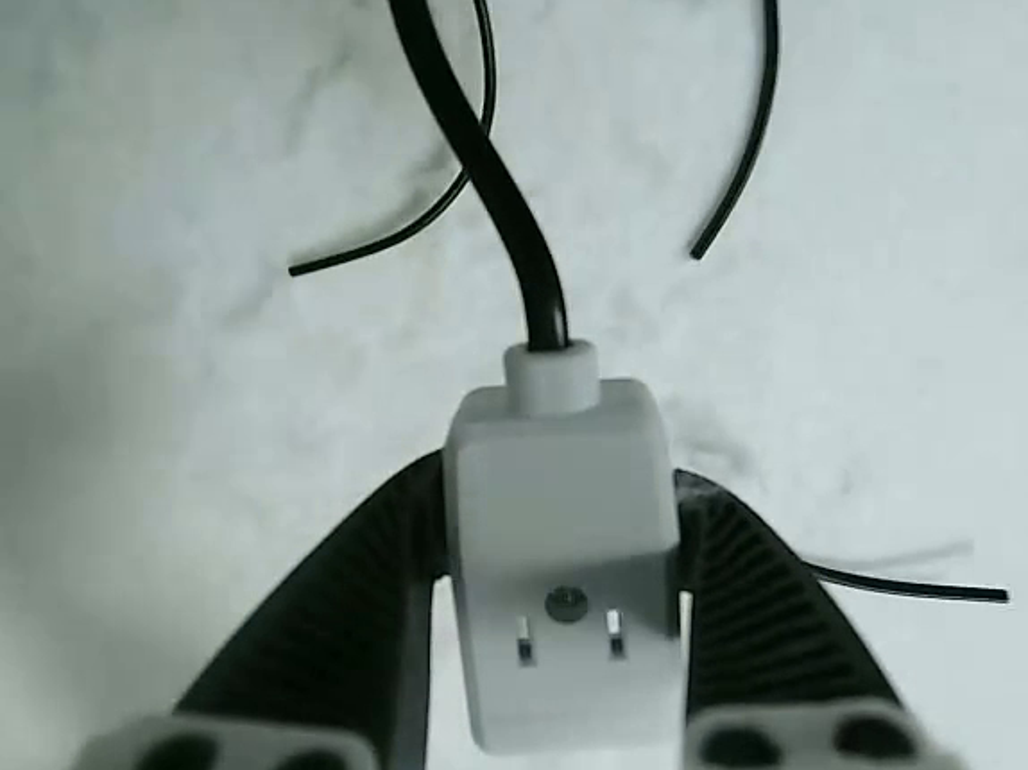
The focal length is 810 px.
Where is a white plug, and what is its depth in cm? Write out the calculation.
Position in the image: (559, 473)
Opposite edges: (552, 353), (576, 748)
Apparent size = √((576 − 552)² + (748 − 353)²) = 396 px
Physical size ≈ 5.7 cm
Depth = focal length × physical size ÷ apparent size = 810 × 5.7 ÷ 396 = 11.7 cm
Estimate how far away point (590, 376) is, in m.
0.117
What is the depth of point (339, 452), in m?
0.255
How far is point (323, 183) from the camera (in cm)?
23.9
